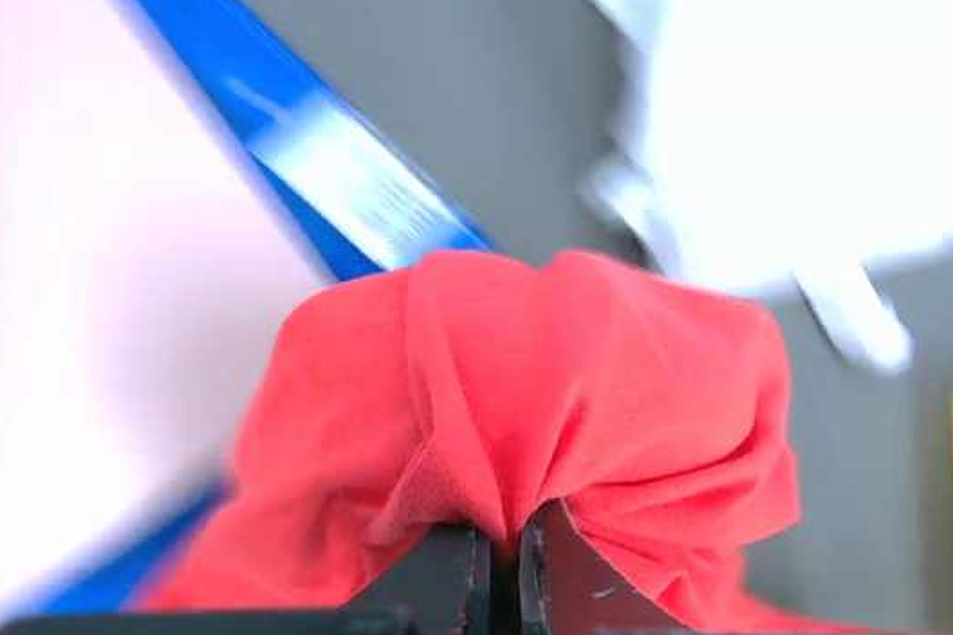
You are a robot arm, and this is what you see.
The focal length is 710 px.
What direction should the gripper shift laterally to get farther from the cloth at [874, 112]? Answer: left
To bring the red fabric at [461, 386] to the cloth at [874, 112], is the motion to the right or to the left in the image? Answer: right
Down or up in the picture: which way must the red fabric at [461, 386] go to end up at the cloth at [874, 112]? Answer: up
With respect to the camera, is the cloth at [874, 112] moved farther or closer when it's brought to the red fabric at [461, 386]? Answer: closer
